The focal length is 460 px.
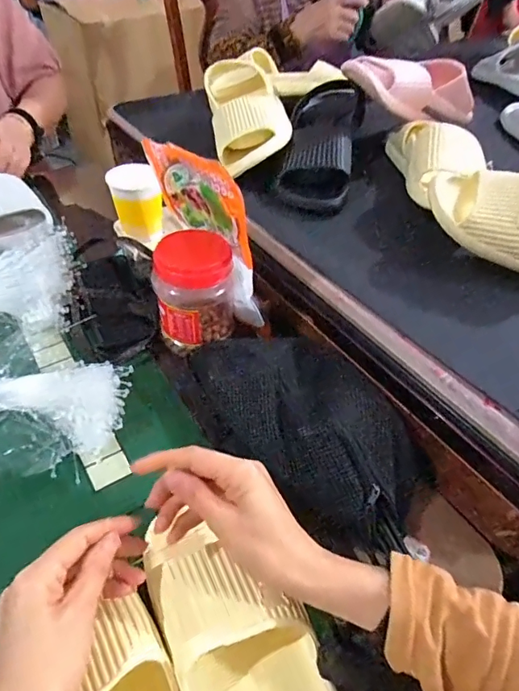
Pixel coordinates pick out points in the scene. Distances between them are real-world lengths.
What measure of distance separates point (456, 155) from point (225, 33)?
0.741m

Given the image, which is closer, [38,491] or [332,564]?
[332,564]

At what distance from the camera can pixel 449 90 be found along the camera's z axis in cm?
70.7

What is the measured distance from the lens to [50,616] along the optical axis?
276 mm

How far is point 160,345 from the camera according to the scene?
1.868 ft

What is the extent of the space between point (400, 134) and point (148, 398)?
1.757 ft

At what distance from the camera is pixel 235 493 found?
32.4 cm

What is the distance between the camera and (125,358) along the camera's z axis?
55.2cm

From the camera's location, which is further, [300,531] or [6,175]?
[6,175]

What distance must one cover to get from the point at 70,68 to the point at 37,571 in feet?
6.838

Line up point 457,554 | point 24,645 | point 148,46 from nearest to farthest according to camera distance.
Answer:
point 24,645 → point 457,554 → point 148,46

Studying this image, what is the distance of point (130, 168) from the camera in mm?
578

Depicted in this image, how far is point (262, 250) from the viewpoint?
0.580 m

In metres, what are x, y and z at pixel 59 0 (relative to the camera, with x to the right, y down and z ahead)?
(-0.750, -1.293, 1.712)

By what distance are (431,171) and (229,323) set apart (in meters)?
0.308

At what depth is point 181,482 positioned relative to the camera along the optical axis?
0.327 m

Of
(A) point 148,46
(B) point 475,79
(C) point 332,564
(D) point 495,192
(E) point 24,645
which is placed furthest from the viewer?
(A) point 148,46

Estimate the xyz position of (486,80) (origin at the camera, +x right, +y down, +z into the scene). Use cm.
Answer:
(48.0, -56.2, 96.7)

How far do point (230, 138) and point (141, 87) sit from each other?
57.29 inches

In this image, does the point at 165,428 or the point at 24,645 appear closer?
the point at 24,645

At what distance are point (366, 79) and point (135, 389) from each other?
51.2cm

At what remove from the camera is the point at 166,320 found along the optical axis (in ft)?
1.773

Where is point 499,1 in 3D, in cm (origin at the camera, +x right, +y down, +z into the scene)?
(64.6, -92.9, 123.2)
